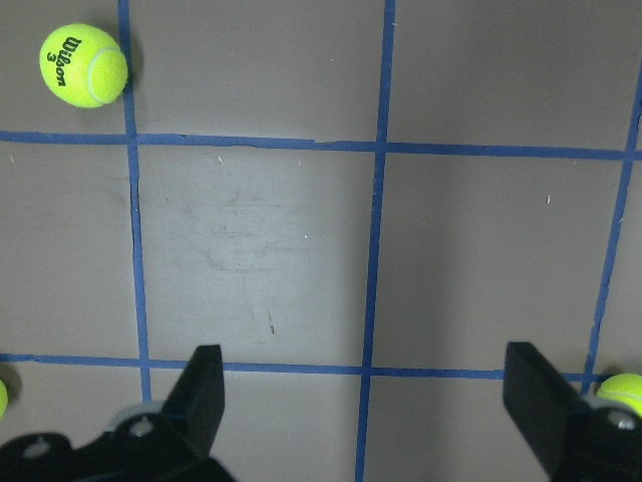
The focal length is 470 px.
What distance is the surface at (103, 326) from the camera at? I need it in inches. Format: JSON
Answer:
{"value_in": 19.4}
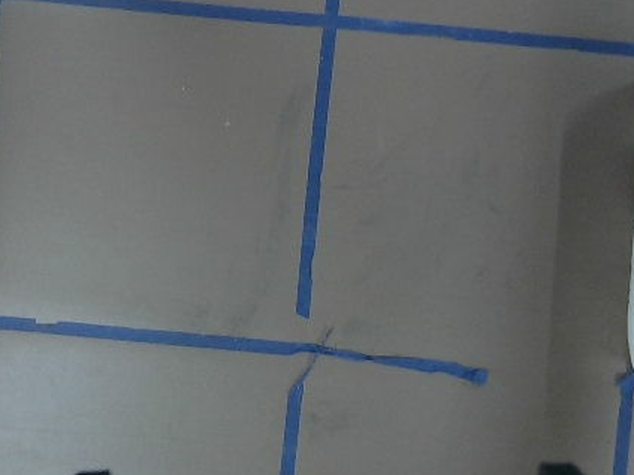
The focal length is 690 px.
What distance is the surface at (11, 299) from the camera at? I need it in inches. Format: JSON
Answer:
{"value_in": 19.0}
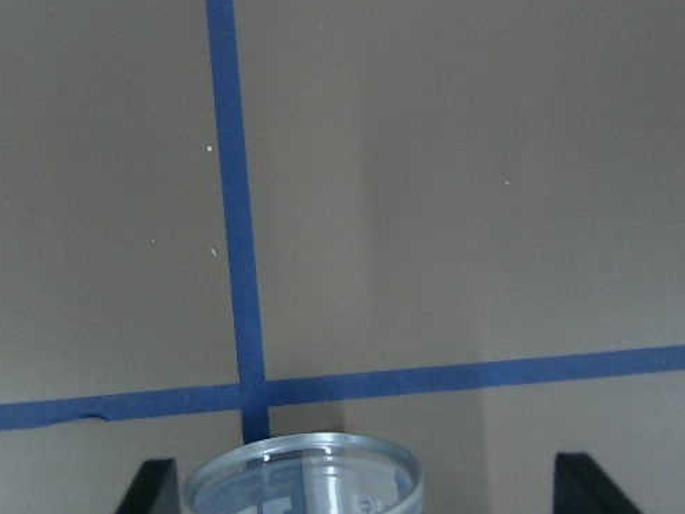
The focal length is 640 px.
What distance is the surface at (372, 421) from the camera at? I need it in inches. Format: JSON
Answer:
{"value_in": 9.8}
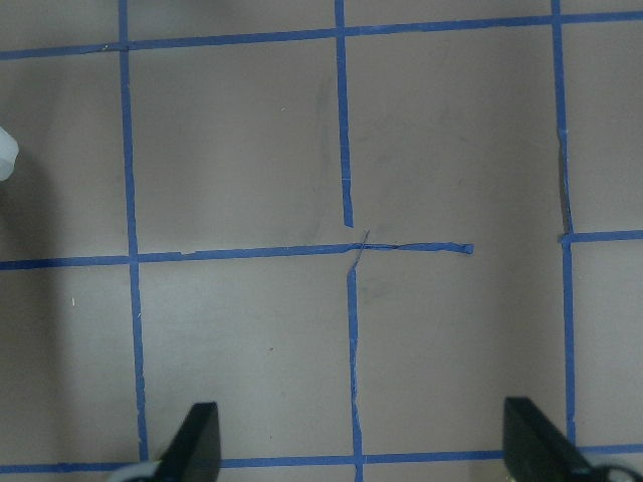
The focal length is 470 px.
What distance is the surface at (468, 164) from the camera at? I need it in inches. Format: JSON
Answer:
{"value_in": 20.3}
